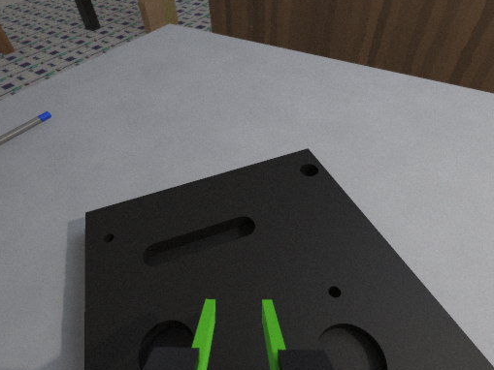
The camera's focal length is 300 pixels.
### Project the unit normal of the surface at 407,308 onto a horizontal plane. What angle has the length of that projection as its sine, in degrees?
0°

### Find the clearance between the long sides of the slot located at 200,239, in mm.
19 mm

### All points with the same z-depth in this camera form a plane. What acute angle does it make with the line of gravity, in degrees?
46°

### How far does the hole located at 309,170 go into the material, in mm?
11 mm

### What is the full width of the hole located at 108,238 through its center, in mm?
8 mm

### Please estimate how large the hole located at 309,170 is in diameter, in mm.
16 mm

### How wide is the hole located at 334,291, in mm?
8 mm

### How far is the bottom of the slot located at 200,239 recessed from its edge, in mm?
13 mm

